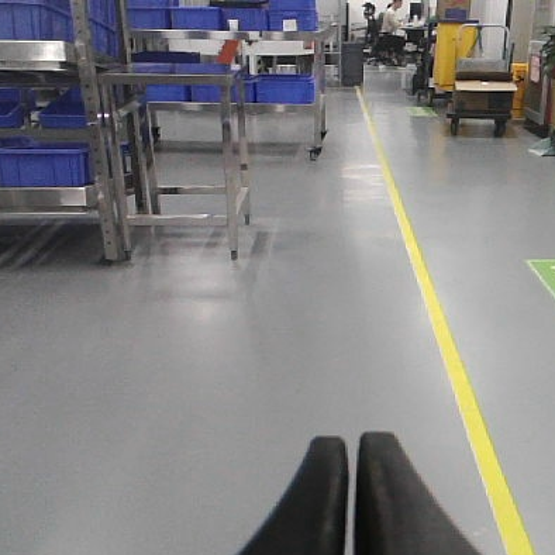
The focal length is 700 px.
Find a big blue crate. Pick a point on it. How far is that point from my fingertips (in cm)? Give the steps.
Where the fingertips would meet: at (357, 481), depth ≈ 12.0 cm
Big blue crate: at (41, 165), depth ≈ 272.6 cm
Ahead = object depth − fingertip depth = 272.6 − 12.0 = 260.6 cm
Right of the fingertips ≈ -122.2 cm
Down from the fingertips ≈ -58.0 cm
Distance = √(ahead² + right² + down²) = √(260.6² + (-122.2)² + (-58.0)²) = 293.6 cm
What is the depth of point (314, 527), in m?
0.086
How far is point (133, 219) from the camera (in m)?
2.992
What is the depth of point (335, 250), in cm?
318.8
